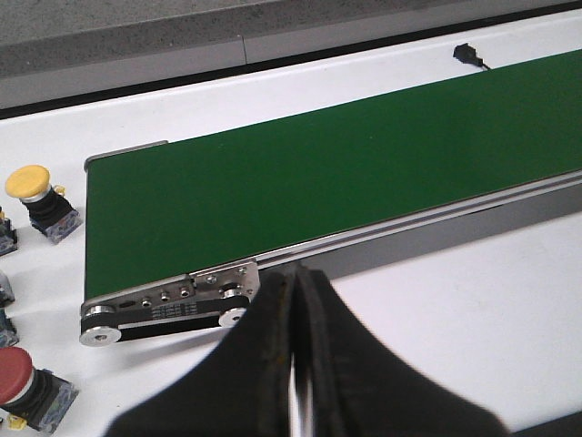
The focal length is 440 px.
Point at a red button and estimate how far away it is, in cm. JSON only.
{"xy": [16, 368], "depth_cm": 29.2}
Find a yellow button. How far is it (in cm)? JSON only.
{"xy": [29, 181], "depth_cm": 40.0}
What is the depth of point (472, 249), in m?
0.42
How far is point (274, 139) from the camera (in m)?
0.43
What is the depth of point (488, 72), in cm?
47.2
